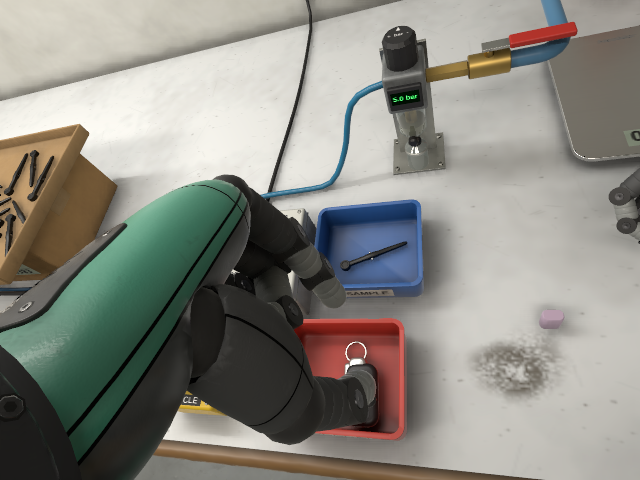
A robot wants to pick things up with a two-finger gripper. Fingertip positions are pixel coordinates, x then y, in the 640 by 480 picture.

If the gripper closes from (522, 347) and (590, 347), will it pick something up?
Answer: No

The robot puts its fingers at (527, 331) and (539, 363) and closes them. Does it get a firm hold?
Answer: No

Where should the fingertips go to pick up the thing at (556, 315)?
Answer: [[547, 306], [554, 338]]

